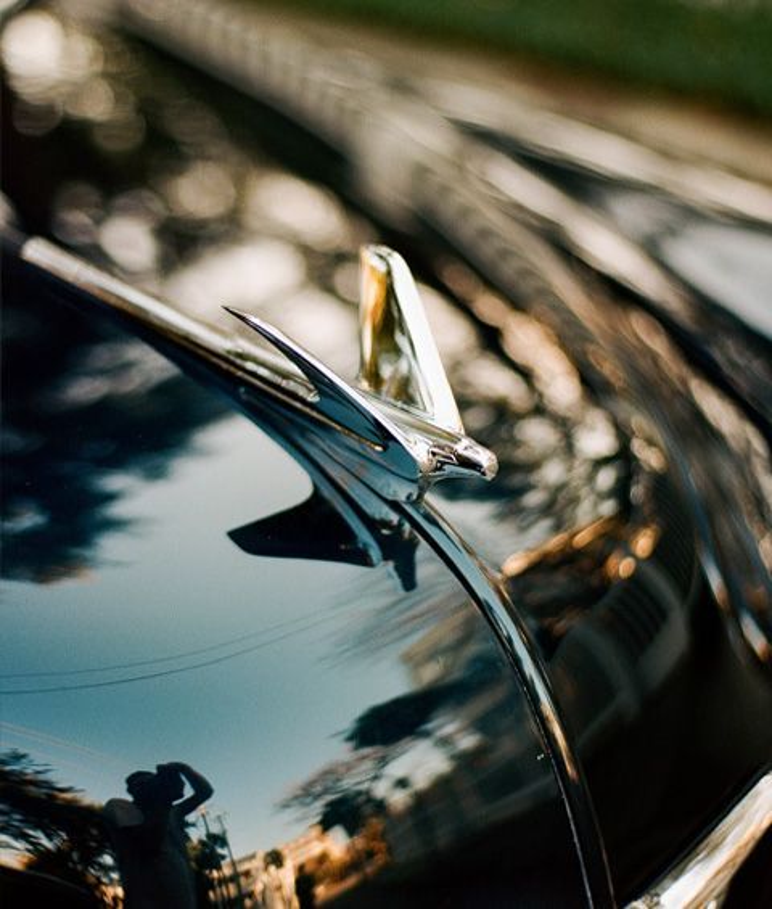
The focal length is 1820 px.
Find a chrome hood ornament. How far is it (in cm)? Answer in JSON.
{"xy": [314, 406], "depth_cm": 97.7}
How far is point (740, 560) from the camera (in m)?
1.069
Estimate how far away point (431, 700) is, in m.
0.908
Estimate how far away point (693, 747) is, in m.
0.982
